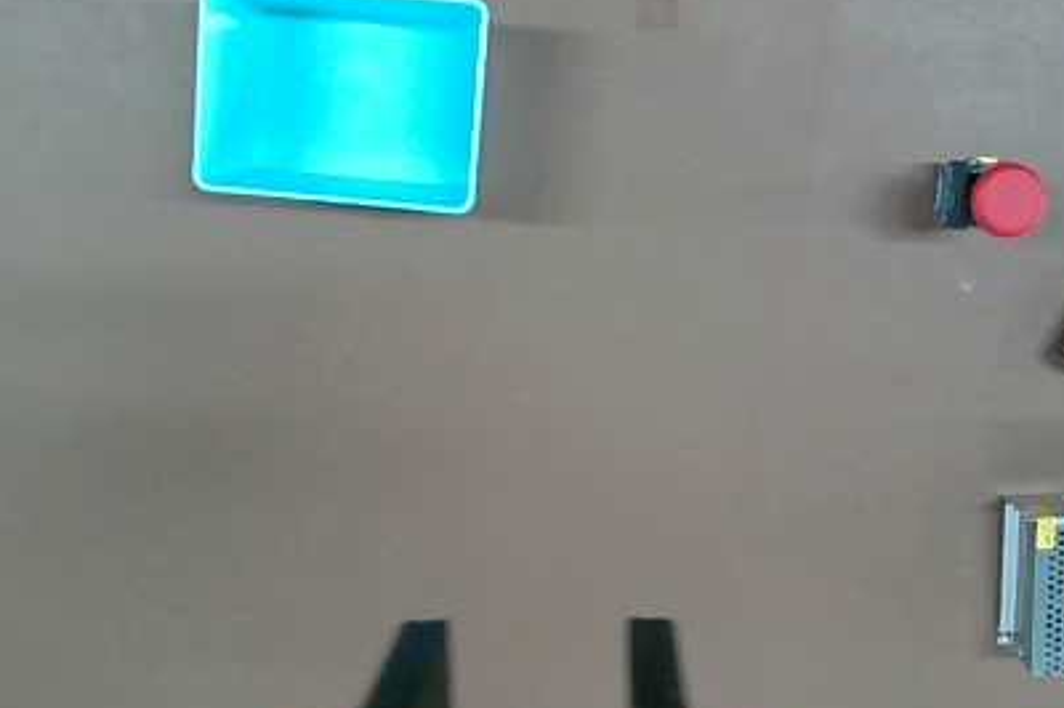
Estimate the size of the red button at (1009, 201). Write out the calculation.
Real size ≈ 3.8 cm
Endpoints: (1009, 163), (1009, 238)
Apparent size = 238 − 163 = 75 px
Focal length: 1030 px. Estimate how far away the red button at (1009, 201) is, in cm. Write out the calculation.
Depth = focal length × real size ÷ apparent size = 1030 × 3.8 ÷ 75 = 52.2 cm
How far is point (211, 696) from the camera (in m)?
0.637
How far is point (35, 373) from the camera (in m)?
0.606
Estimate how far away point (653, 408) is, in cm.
61.5
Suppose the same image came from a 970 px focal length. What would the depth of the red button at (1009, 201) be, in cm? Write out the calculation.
Depth = focal length × real size ÷ apparent size = 970 × 3.8 ÷ 75 = 49.1 cm
